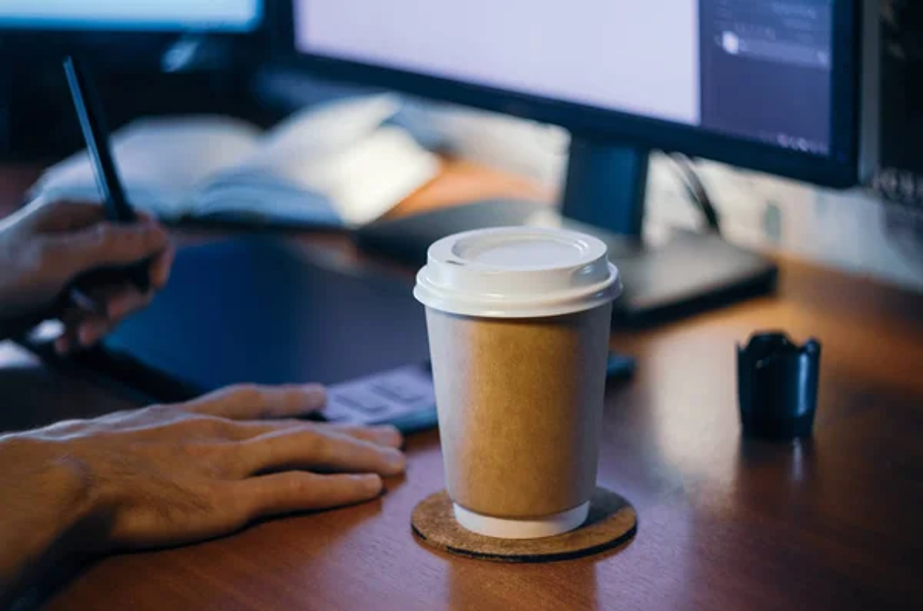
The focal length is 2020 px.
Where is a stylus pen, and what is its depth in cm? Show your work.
Pixel: (102, 159)
Edge pixels: (71, 57), (142, 291)
Size in the image = √((142 - 71)² + (291 - 57)²) = 245 px
True size ≈ 13.9 cm
Distance = focal length × true size / size in the image = 2020 × 13.9 / 245 = 114.6 cm
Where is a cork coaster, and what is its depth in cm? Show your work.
Pixel: (562, 547)
Edge pixels: (414, 533), (636, 530)
Size in the image = √((636 - 414)² + (533 - 530)²) = 222 px
True size ≈ 10.0 cm
Distance = focal length × true size / size in the image = 2020 × 10.0 / 222 = 91.0 cm
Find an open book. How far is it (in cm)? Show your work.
Pixel: (263, 166)
Edge pixels: (36, 185), (436, 160)
Size in the image = √((436 - 36)² + (185 - 160)²) = 401 px
True size ≈ 27.7 cm
Distance = focal length × true size / size in the image = 2020 × 27.7 / 401 = 139.5 cm
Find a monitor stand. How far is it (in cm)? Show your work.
Pixel: (611, 222)
Edge pixels: (359, 231), (774, 268)
Size in the image = √((774 - 359)² + (268 - 231)²) = 417 px
True size ≈ 24.9 cm
Distance = focal length × true size / size in the image = 2020 × 24.9 / 417 = 120.6 cm
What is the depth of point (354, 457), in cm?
96.0
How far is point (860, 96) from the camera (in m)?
1.02
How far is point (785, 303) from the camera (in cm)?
116.3
